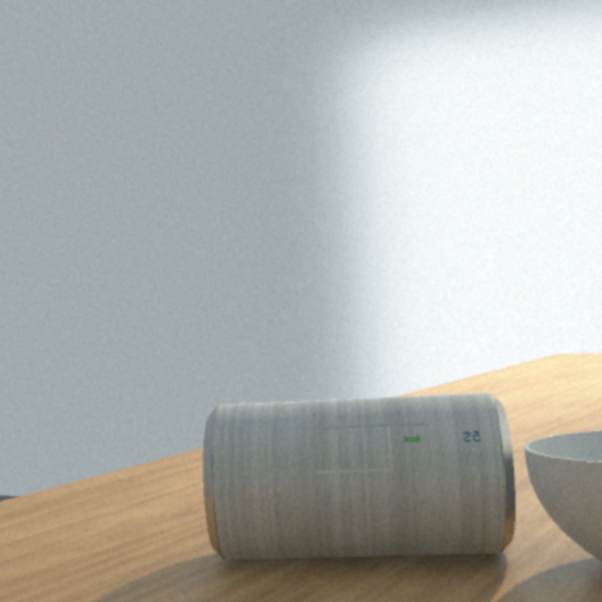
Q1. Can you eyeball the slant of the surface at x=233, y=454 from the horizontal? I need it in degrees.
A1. 62 deg.

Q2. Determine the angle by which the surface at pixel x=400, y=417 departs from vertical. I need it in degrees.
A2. 54 deg.

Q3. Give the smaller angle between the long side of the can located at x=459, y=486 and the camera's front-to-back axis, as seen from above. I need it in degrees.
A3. 87 deg.

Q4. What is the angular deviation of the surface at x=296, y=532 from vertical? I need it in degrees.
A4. 31 deg.

